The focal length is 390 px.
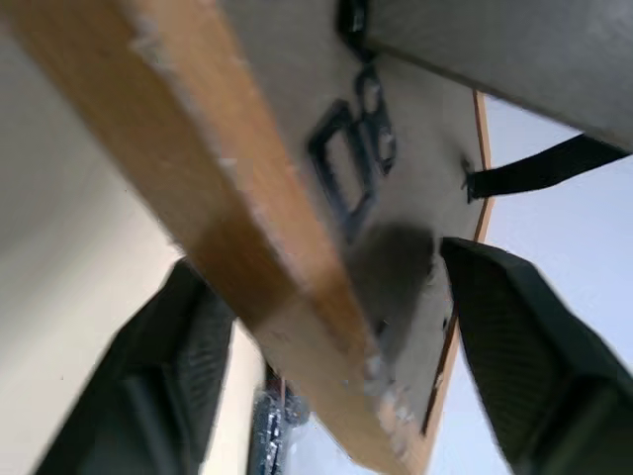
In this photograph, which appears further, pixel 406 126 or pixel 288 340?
pixel 406 126

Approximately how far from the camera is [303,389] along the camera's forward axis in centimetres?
7.6

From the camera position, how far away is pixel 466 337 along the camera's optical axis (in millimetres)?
84

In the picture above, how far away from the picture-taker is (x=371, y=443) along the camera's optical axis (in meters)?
0.08

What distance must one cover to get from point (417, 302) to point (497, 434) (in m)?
0.03

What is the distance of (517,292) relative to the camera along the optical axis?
6.8cm

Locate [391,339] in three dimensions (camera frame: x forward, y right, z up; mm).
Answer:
(82, 17, -22)

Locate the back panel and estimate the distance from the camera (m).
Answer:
(395, 178), 0.089 m

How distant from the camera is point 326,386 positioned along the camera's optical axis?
0.233 feet

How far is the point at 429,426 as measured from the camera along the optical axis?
106 millimetres

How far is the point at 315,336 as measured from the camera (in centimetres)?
6.4

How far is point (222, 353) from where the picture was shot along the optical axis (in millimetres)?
77

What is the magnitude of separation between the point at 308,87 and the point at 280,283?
32 millimetres

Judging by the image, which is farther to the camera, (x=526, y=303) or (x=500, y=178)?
(x=500, y=178)

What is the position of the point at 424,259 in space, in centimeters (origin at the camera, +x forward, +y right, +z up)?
(10.4, 3.0, -0.6)

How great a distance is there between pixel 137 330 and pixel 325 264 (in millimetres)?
33

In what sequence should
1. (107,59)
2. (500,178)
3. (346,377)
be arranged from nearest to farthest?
(107,59), (346,377), (500,178)

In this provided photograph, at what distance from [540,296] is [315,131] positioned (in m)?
0.05
